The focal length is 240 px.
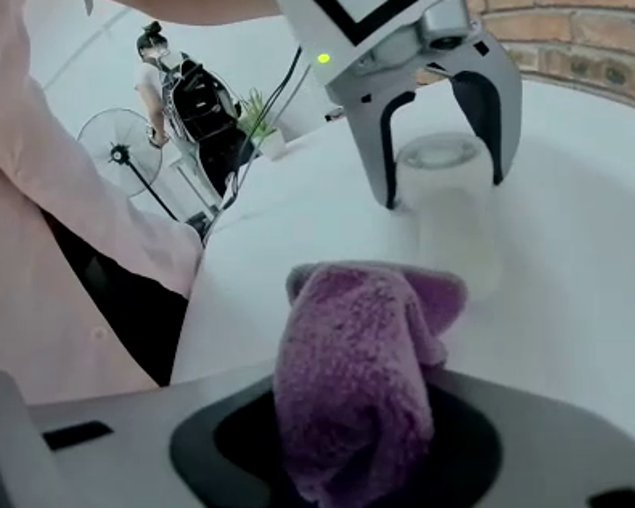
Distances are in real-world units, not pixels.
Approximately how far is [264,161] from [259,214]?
21.0 cm

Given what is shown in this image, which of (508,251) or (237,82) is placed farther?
(237,82)

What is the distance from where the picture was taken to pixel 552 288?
94 millimetres

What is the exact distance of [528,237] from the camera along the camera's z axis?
120mm

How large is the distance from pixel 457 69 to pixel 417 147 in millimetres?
62

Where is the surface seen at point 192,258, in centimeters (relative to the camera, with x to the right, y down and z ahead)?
(-15.4, 0.6, 28.5)

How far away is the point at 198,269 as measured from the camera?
0.283 meters

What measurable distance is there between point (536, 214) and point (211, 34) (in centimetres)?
244.6

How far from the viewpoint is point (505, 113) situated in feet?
0.389

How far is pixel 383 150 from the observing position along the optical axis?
15.8cm

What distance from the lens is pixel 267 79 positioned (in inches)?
68.25

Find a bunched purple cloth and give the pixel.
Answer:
(360, 385)

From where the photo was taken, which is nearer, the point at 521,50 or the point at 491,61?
the point at 491,61

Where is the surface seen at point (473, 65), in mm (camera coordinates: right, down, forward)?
(92, -114, 104)

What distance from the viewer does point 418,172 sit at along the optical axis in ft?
0.479

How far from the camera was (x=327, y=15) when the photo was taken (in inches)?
3.04

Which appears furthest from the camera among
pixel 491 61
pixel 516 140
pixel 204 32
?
pixel 204 32

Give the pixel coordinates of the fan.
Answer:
(111,151)

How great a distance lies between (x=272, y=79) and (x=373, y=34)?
7.132ft
